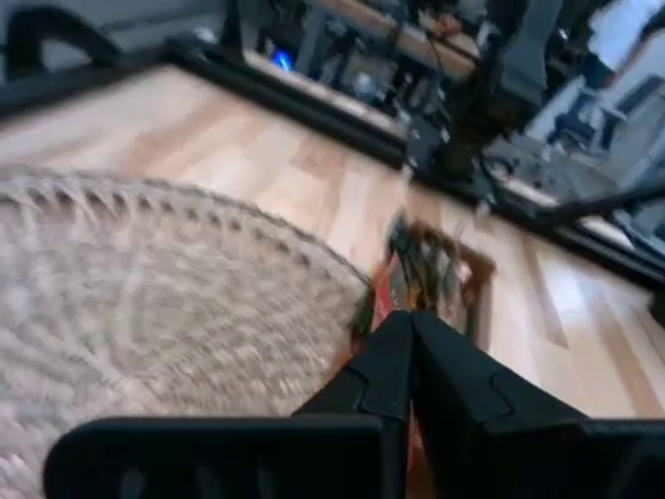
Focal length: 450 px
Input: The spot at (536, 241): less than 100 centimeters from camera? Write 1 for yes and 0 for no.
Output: 1
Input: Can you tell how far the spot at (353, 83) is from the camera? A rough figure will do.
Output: around 296 centimeters
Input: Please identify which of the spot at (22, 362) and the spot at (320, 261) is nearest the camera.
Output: the spot at (22, 362)
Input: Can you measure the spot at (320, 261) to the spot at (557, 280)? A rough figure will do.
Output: around 30 centimeters
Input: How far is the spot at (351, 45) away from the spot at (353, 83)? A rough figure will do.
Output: around 29 centimeters
